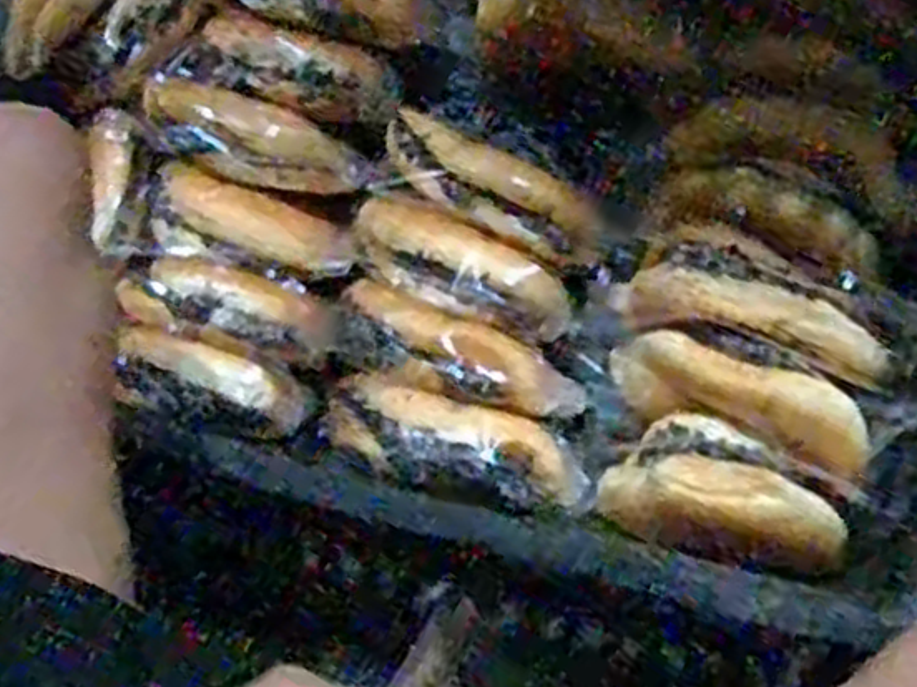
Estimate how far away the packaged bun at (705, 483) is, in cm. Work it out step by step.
Endpoints: (600, 475), (848, 539)
True span ≈ 14.2 cm
Span in the image = √((848 − 600)² + (539 − 475)²) = 256 px
Focal length ≈ 1130 px
Distance = focal length × true span / span in the image = 1130 × 14.2 / 256 = 62.7 cm
